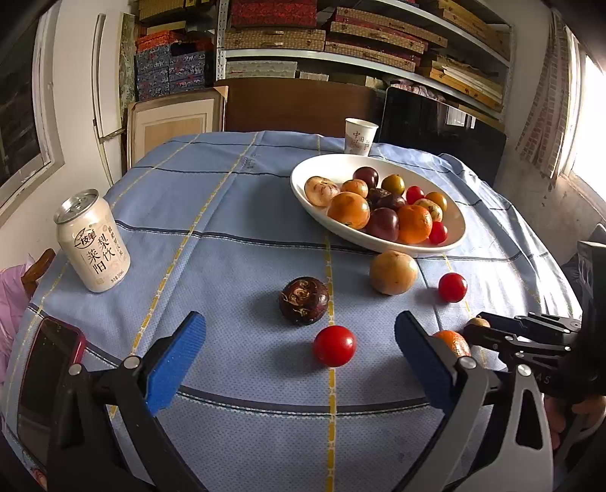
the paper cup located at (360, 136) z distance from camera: 43.3 centimetres
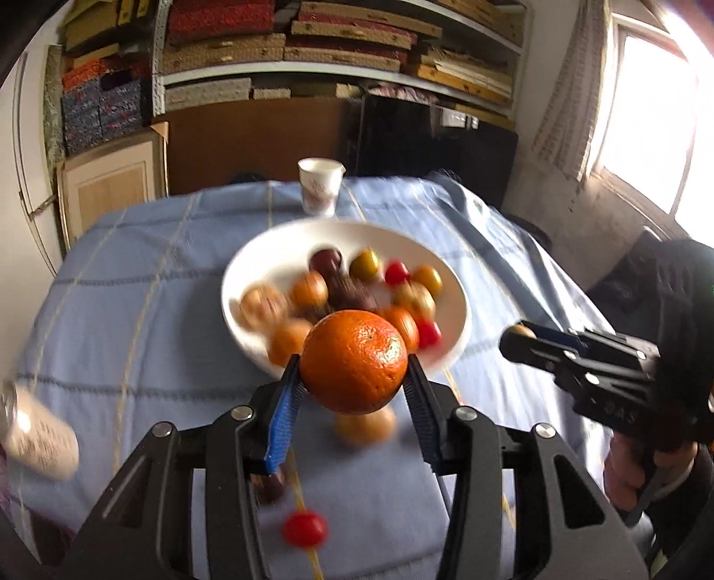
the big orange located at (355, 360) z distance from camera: 9.3 centimetres
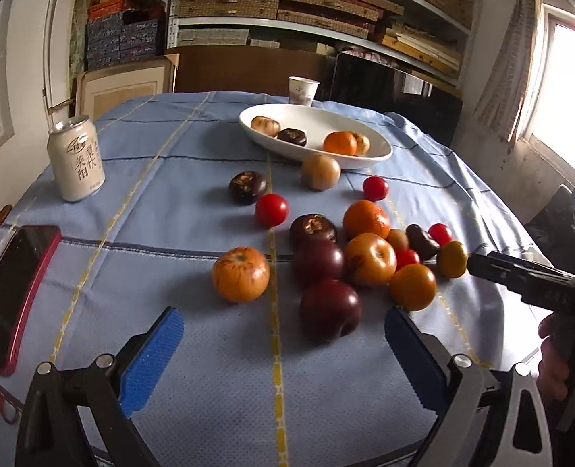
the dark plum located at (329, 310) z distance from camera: 13.8 centimetres
